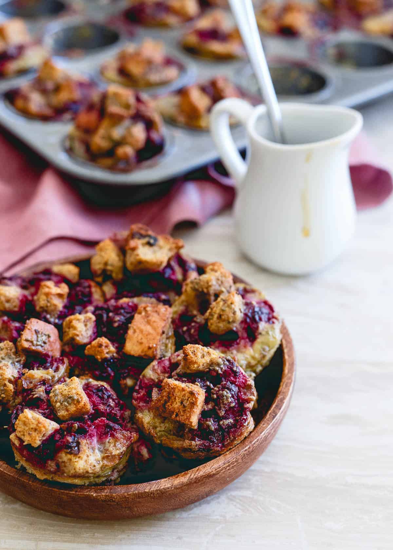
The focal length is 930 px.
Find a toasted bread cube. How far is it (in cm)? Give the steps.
Pixel: (149, 249)
Edge pixels: (125, 252), (182, 246)
Size in pixels = √((182 - 125)² + (252 - 246)²) = 57 px
True size ≈ 2.9 cm
Depth = focal length × true size / size in pixels = 930 × 2.9 / 57 = 47.3 cm
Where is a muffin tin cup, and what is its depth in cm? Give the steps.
Pixel: (294, 81)
Edge pixels: (241, 74), (333, 85)
Size in pixels = √((333 - 241)² + (85 - 74)²) = 93 px
True size ≈ 7.4 cm
Depth = focal length × true size / size in pixels = 930 × 7.4 / 93 = 74.0 cm
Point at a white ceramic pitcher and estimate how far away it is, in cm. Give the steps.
Pixel: (291, 183)
Edge pixels: (281, 104), (306, 273)
Size in pixels = √((306 - 281)² + (273 - 104)²) = 171 px
True size ≈ 9.7 cm
Depth = focal length × true size / size in pixels = 930 × 9.7 / 171 = 52.8 cm
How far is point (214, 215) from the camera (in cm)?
62.4
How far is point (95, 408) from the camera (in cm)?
39.5
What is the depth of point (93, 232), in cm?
58.3
